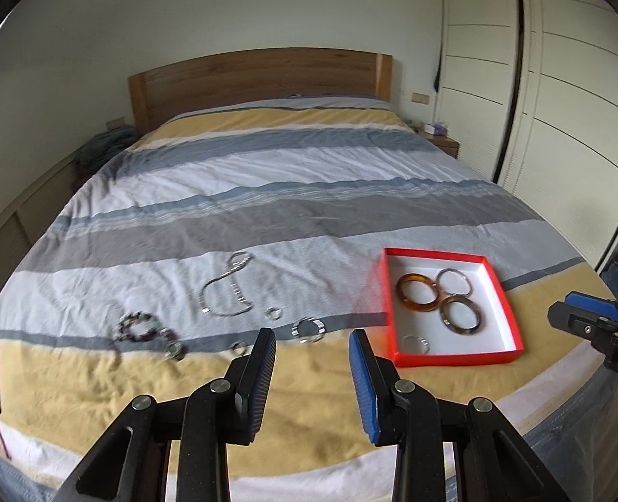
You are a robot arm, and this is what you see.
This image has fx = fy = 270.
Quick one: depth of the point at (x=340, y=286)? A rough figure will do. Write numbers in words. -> Forty-one centimetres
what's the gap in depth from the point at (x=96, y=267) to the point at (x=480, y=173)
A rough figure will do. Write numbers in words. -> One hundred twelve centimetres
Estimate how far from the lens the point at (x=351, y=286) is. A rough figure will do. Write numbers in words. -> Forty-one centimetres
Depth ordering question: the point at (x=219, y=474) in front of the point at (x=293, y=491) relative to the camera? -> Yep
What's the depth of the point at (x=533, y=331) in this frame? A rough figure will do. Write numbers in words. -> Thirty-two centimetres
